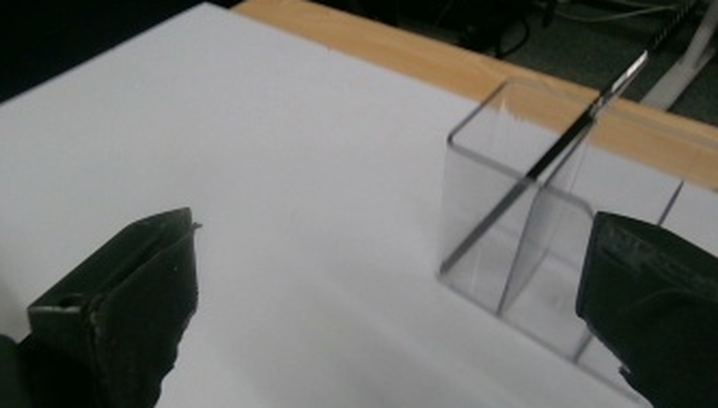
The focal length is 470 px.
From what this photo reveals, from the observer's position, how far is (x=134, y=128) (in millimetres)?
390

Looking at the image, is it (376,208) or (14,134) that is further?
(14,134)

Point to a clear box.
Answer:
(574, 236)

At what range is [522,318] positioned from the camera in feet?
0.787

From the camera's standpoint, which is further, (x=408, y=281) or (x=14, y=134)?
(x=14, y=134)

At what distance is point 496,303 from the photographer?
9.71 inches

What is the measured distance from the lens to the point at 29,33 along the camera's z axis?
3.104ft

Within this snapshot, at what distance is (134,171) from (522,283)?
0.944 ft

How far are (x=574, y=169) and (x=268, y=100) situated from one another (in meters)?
0.268

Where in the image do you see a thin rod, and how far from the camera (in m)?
[576,130], 0.209 m

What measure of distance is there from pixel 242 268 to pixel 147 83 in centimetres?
25.3

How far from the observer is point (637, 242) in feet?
0.263

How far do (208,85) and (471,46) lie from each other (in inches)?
53.38

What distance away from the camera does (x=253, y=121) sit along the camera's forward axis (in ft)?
1.266

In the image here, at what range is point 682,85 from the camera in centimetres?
136.3

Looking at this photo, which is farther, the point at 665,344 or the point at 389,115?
the point at 389,115

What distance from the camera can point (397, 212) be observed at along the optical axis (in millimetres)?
309

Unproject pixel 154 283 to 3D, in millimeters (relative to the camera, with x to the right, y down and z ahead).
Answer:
(-33, 13, 73)

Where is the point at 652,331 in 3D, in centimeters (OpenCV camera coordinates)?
(4.7, 2.1, 7.7)
